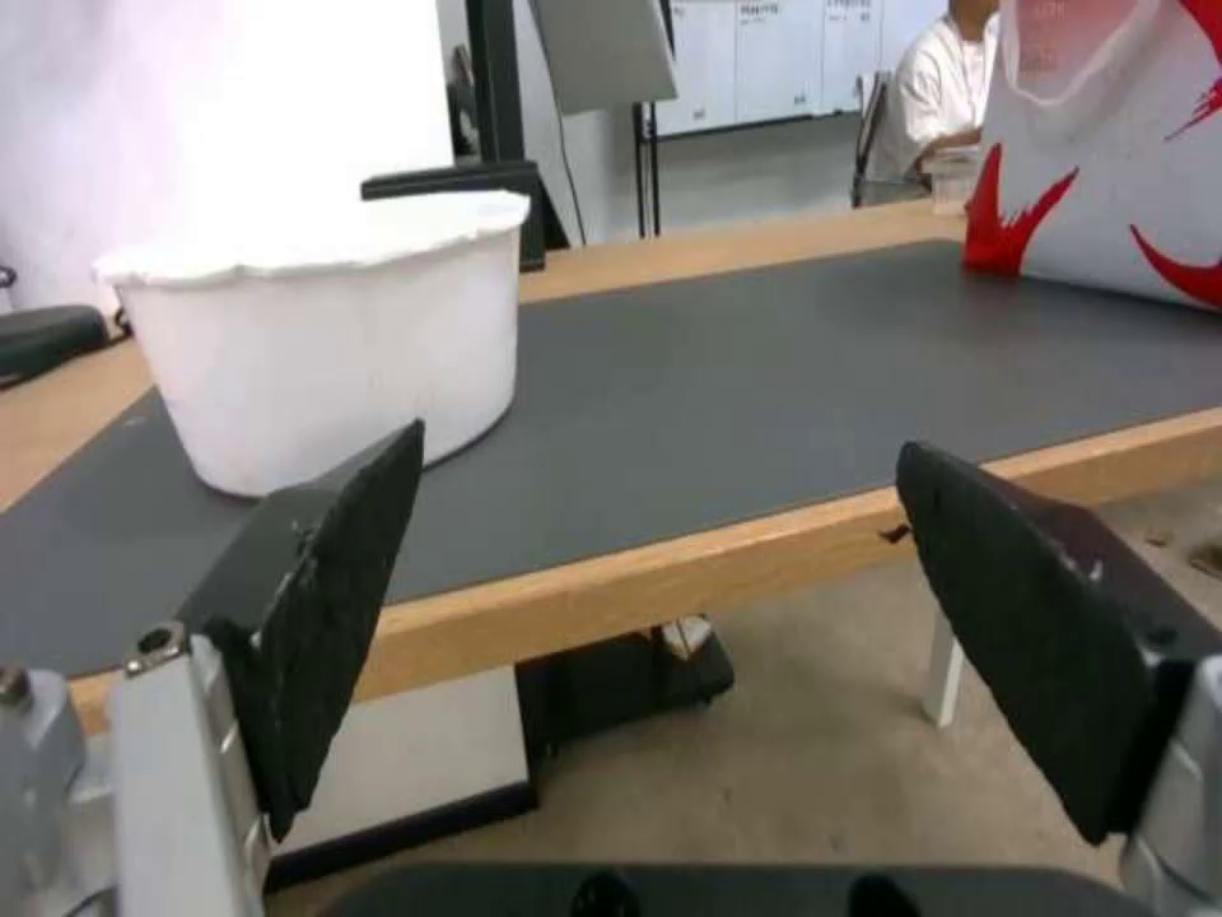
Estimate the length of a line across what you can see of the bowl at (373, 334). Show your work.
Actual span ≈ 19.6 cm
Edges: (152, 376), (517, 307)
Apparent span = √((517 − 152)² + (376 − 307)²) = 371 px
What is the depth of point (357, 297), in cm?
28.6
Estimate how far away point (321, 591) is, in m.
0.093
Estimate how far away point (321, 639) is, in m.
0.094
